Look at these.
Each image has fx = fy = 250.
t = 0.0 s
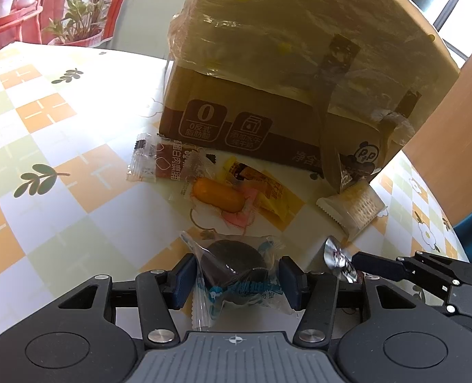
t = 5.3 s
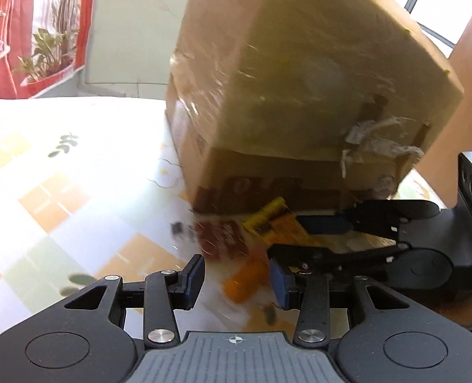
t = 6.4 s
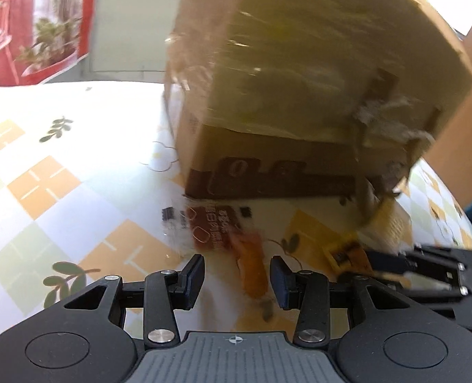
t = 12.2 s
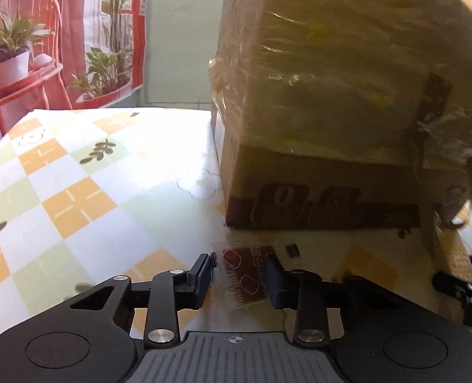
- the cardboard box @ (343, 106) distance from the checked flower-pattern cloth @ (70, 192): 23 cm
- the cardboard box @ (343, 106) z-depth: 13 cm
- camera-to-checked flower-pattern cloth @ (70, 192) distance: 20 cm
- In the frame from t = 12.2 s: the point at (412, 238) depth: 22 cm
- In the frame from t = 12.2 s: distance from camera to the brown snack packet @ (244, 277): 17 cm
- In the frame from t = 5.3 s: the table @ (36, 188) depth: 17 cm
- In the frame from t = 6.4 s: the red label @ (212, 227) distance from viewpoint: 19 cm
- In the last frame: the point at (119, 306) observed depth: 7 cm
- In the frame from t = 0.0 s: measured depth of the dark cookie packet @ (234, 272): 13 cm
